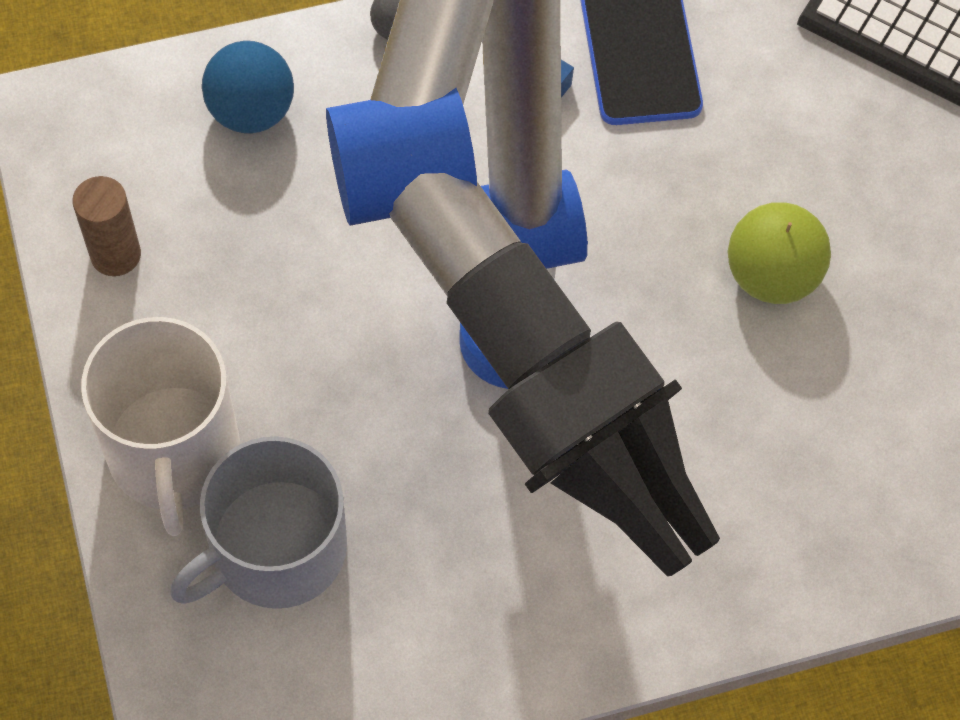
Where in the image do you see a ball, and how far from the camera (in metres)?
[247, 87], 1.383 metres

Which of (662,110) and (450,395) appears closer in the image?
(450,395)

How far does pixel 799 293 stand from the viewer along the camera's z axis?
135.6 centimetres

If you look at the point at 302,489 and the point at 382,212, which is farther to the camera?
the point at 302,489

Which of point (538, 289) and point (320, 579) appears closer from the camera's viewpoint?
point (538, 289)

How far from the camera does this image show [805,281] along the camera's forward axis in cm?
134.9

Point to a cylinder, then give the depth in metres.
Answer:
(107,225), 1.319 metres

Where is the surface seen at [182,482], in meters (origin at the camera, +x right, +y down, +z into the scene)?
(-0.194, 0.080, 1.274)

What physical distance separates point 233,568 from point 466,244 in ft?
1.270

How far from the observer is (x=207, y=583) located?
50.00 inches

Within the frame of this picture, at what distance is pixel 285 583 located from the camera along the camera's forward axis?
4.080 feet

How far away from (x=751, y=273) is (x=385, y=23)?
0.334 meters

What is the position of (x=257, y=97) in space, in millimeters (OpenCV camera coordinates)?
(-158, -187, 1387)

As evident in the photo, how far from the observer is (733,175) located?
1.437 m

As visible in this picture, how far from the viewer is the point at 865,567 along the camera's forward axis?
4.312ft

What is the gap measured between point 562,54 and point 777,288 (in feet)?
0.866

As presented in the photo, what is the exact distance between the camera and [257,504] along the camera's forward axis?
1.315 metres

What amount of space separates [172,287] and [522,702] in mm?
386

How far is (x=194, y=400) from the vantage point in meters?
1.345
